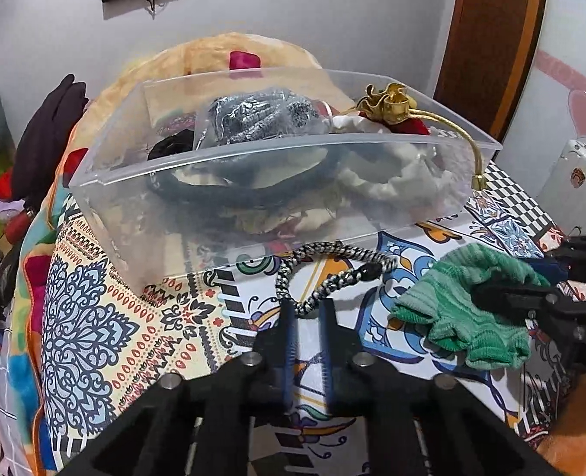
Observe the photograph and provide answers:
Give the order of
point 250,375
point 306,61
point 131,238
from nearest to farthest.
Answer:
point 250,375 → point 131,238 → point 306,61

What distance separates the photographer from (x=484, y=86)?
1.31m

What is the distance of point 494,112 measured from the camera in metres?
1.32

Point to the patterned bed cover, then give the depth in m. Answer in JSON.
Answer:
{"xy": [92, 329], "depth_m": 0.112}

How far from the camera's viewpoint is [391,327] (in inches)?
5.03

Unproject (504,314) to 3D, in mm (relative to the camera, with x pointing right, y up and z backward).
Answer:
(109, -40, -102)

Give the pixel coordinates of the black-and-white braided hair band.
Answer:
(334,271)

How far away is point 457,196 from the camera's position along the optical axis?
0.573 ft

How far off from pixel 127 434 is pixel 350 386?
0.07 meters

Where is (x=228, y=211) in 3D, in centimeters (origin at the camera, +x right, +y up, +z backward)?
(-2.9, 1.2, -11.7)

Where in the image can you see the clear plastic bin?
[265, 169]

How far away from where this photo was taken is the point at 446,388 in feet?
0.19

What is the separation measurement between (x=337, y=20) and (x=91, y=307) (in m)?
1.78

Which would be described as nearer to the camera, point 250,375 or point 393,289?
point 250,375

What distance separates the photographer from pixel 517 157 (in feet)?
2.90

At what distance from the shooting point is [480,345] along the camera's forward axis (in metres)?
0.10

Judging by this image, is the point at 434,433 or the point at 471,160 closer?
the point at 434,433

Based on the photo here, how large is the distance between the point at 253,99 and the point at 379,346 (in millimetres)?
153

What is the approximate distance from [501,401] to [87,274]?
0.26 metres

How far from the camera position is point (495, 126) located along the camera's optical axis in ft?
2.99
